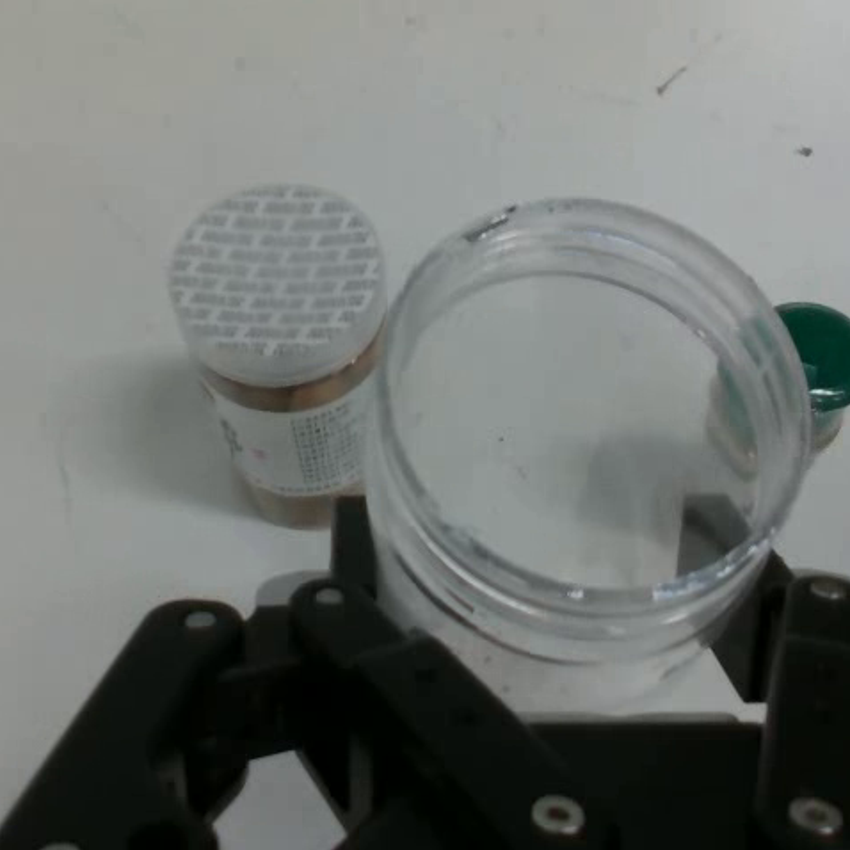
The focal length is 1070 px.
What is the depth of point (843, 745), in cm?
10.8
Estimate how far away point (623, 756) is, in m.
0.115
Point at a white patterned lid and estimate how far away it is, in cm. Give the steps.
Position in the image: (278, 294)
Edge pixels: (178, 318), (380, 251)
Size in pixels = √((380 − 178)² + (318 − 251)²) = 213 px
True size ≈ 6.2 cm
Distance = focal length × true size / size in pixels = 1070 × 6.2 / 213 = 31.1 cm
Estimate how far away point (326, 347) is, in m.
0.302
